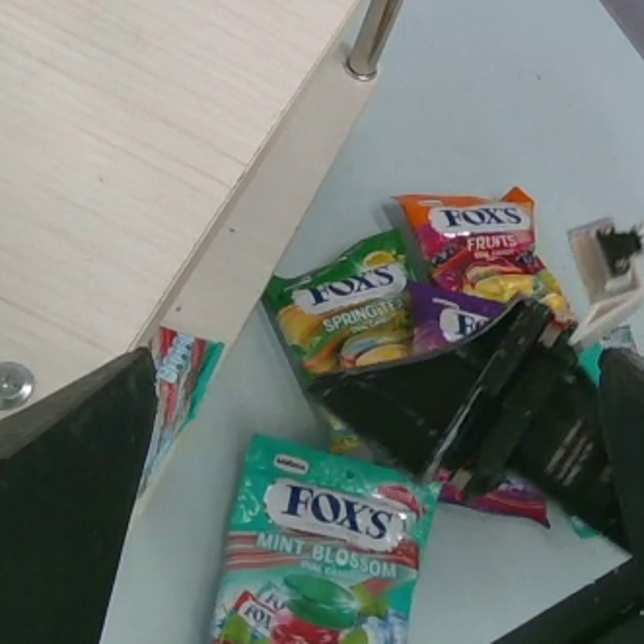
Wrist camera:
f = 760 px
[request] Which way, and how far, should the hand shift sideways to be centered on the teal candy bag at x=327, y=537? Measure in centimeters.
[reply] Left 3 centimeters.
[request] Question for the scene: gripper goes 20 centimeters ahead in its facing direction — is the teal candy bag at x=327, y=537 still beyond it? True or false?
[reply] False.
